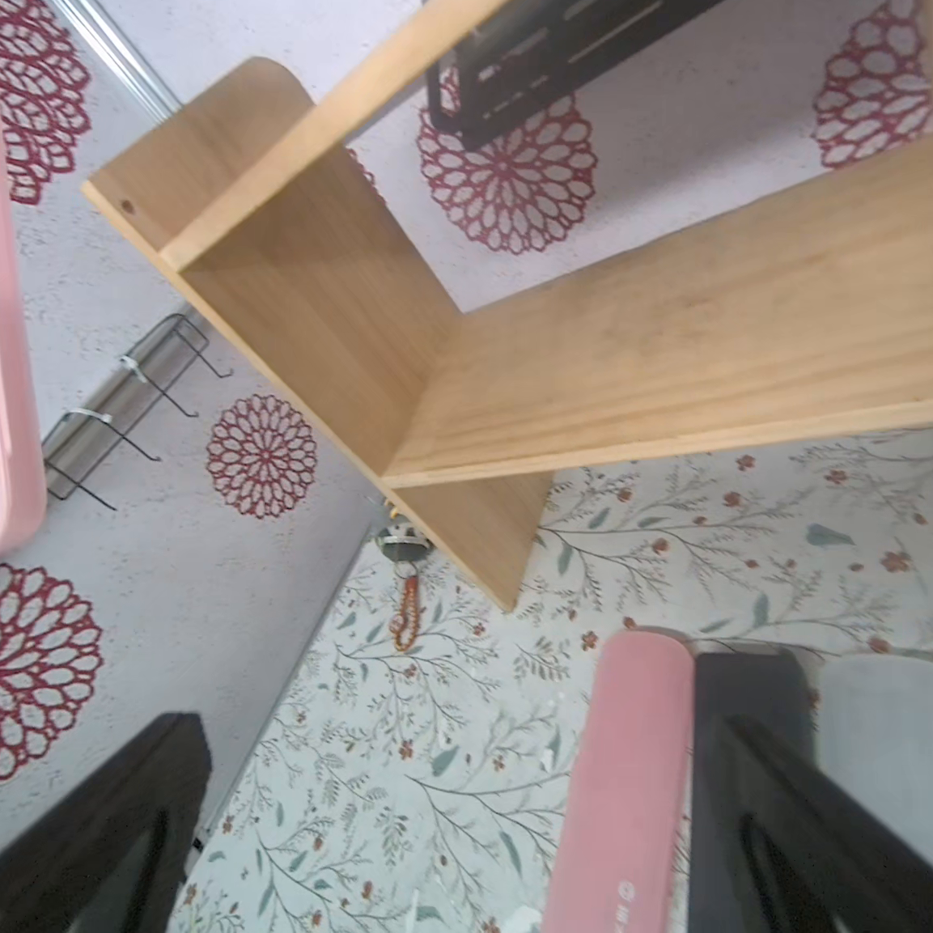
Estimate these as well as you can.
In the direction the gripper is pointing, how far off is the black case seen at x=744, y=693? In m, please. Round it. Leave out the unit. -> 0.20
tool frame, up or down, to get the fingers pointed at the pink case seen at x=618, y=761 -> down
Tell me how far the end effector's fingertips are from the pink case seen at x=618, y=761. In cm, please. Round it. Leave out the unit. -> 38
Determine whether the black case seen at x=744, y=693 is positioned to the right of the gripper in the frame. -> yes
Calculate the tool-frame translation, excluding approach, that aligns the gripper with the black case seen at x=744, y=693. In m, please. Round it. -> 0.20 right and 0.23 down
